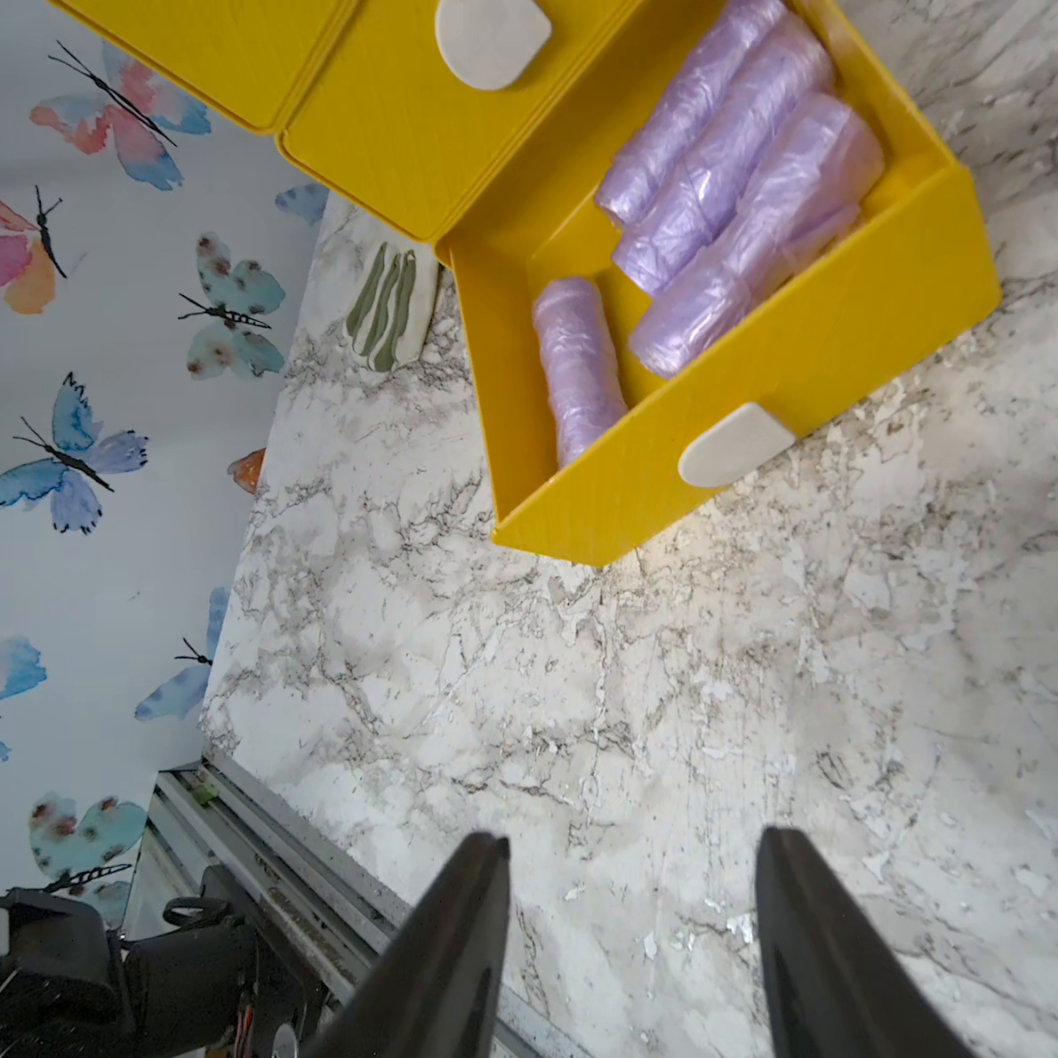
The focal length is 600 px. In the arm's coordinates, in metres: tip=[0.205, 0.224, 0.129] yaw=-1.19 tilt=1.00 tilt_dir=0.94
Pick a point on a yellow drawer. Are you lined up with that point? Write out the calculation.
Yellow drawer: pixel (472, 168)
Spot straight below the gripper: (874, 815)
Gap right in the picture: about -0.112 m
Gap up in the picture: about 0.244 m
Picture right, in the arm's axes = (cos(yaw), sin(yaw)) = (cos(-1.19), sin(-1.19)) = (0.372, -0.928)
Picture up, in the arm's axes = (-sin(yaw), cos(yaw)) = (0.928, 0.372)
Move = gap right * picture right + gap up * picture up = -0.112 * (0.372, -0.928) + 0.244 * (0.928, 0.372) = (0.185, 0.195) m
Goal = tip + move = (0.205, 0.224) + (0.185, 0.195) = (0.390, 0.419) m
Length of the move = sqrt(0.185^2 + 0.195^2) = 0.269 m
Lined up (within 0.02 m)? 0.269 >= 0.02, so no
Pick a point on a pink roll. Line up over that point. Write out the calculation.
Pink roll: pixel (821, 168)
Spot straight below the gripper: (874, 815)
Gap right in the picture: about 0.020 m, after correcting for the viewing angle (in raw pixels, the point is left of the landing spot)
Gap up in the picture: about 0.197 m
Picture right, in the arm's axes = (cos(yaw), sin(yaw)) = (cos(-1.19), sin(-1.19)) = (0.372, -0.928)
Picture up, in the arm's axes = (-sin(yaw), cos(yaw)) = (0.928, 0.372)
Move = gap right * picture right + gap up * picture up = 0.020 * (0.372, -0.928) + 0.197 * (0.928, 0.372) = (0.190, 0.055) m
Goal = tip + move = (0.205, 0.224) + (0.190, 0.055) = (0.395, 0.279) m
Length of the move = sqrt(0.190^2 + 0.055^2) = 0.198 m
Lined up before moving (within 0.02 m)? 0.198 >= 0.02, so no
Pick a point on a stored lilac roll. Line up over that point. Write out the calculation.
Stored lilac roll: pixel (692, 98)
Spot straight below the gripper: (874, 815)
Gap right in the picture: about -0.028 m
Gap up in the picture: about 0.261 m
Picture right, in the arm's axes = (cos(yaw), sin(yaw)) = (cos(-1.19), sin(-1.19)) = (0.372, -0.928)
Picture up, in the arm's axes = (-sin(yaw), cos(yaw)) = (0.928, 0.372)
Move = gap right * picture right + gap up * picture up = -0.028 * (0.372, -0.928) + 0.261 * (0.928, 0.372) = (0.232, 0.123) m
Goal = tip + move = (0.205, 0.224) + (0.232, 0.123) = (0.437, 0.347) m
Length of the move = sqrt(0.232^2 + 0.123^2) = 0.263 m
Lined up before moving (within 0.02 m)? 0.263 >= 0.02, so no
